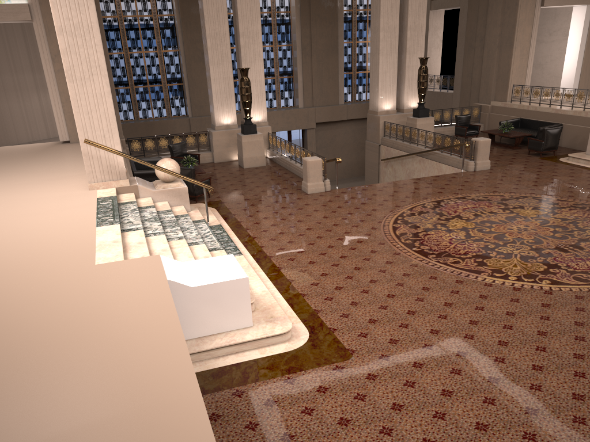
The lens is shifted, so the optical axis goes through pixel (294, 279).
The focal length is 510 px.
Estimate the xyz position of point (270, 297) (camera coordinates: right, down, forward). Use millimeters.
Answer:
(-336, 248, 6957)

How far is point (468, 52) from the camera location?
20096 millimetres

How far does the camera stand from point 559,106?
55.1 feet

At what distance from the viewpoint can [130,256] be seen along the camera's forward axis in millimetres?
6702

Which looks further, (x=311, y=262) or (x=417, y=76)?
(x=417, y=76)

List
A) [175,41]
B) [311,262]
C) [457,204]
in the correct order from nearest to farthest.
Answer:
[311,262] → [457,204] → [175,41]

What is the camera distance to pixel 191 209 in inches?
414

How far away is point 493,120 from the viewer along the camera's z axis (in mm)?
18917

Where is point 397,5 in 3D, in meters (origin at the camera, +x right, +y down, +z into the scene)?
(3.35, -8.98, 16.64)

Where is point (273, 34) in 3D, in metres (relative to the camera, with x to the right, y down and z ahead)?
(-0.94, -10.93, 22.62)

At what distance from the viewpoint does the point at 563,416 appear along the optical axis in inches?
187

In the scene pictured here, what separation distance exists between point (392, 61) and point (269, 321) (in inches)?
552

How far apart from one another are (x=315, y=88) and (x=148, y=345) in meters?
21.5

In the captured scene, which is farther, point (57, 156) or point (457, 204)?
point (57, 156)

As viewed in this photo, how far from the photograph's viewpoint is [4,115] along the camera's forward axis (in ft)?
67.1

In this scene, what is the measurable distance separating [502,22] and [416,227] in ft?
41.8

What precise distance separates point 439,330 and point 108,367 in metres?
3.94

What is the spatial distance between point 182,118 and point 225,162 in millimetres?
6973

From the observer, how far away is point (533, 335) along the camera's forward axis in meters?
6.04

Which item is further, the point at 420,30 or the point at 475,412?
the point at 420,30

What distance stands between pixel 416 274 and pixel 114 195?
5.46 metres

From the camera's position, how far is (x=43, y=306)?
5.15 m

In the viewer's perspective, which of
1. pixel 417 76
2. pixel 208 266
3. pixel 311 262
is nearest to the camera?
pixel 208 266
